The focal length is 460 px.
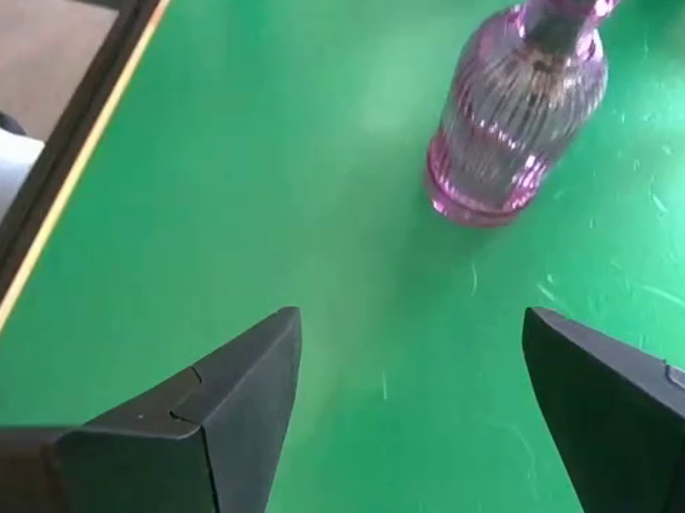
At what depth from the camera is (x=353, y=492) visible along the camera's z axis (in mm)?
212

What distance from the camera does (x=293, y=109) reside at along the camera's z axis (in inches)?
11.10

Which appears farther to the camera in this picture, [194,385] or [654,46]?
[654,46]

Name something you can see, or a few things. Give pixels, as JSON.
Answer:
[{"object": "ribbed pink glass vase", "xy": [514, 117]}]

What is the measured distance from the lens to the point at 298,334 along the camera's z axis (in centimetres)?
10.1

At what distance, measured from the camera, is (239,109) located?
0.925ft

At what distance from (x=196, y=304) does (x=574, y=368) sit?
196 millimetres

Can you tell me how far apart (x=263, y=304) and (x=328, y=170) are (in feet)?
0.280

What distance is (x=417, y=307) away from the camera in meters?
0.239

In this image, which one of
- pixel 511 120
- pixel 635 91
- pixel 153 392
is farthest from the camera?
pixel 635 91

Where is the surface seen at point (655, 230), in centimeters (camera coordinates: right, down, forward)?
(18.3, -1.5, 25.4)

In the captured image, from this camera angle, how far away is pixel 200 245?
25.2 centimetres

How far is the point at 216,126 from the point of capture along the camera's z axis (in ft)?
0.912

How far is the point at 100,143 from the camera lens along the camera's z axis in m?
0.274

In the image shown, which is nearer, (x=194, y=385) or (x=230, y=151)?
(x=194, y=385)

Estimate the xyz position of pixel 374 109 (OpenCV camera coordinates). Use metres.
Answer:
(0.020, -0.091, 0.282)

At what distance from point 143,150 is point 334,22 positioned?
0.486 ft

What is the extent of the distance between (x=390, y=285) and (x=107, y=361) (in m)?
0.143
